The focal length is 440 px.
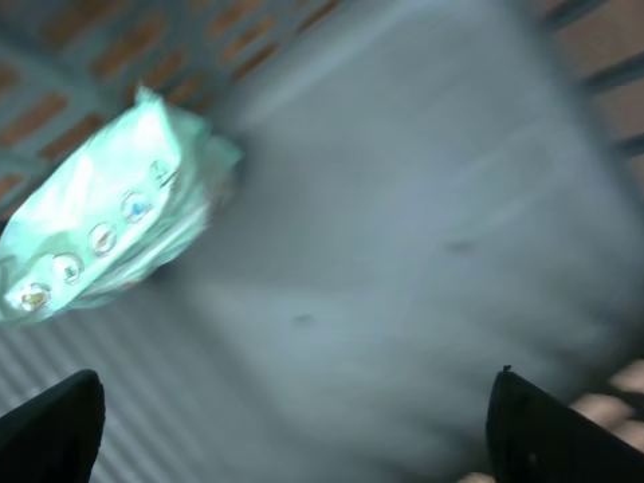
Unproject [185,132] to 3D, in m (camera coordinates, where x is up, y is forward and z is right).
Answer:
(0.042, 0.162, -0.052)

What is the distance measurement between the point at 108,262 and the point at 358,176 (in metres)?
0.126

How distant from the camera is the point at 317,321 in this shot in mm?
234

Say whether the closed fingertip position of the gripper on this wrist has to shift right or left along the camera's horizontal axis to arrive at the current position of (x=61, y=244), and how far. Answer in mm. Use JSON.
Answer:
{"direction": "left", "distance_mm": 91}

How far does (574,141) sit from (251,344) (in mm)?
197

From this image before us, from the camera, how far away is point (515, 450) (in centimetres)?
8.3

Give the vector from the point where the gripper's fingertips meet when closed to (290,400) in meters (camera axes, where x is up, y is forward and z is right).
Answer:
(-0.053, 0.143, -0.010)

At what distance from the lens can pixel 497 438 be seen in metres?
0.090

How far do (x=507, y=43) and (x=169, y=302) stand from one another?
0.707ft

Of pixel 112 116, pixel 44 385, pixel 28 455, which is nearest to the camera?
pixel 28 455

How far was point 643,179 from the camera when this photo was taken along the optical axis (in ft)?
0.731

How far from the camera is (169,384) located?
0.232 metres

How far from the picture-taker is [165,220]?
0.533ft

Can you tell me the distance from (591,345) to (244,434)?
0.193 m

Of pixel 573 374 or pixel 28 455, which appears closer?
pixel 28 455

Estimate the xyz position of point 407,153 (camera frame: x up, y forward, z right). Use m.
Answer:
(0.045, 0.226, 0.043)

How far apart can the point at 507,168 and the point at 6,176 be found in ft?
0.732

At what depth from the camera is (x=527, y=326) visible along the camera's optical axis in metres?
0.241

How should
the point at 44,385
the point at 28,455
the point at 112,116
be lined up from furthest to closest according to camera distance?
the point at 44,385 > the point at 112,116 > the point at 28,455

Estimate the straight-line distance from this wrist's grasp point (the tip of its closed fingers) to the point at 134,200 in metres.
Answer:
0.099

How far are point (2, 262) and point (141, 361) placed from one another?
0.094 m

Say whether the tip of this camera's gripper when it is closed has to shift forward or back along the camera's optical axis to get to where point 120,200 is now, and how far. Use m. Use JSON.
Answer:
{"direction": "forward", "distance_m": 0.060}

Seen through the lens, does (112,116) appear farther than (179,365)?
No

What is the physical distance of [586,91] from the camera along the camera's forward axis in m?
0.215

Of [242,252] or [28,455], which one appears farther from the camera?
[242,252]

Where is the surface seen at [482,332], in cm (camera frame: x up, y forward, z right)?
(-4.9, 24.0, 8.6)

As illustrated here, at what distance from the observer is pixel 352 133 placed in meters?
0.222
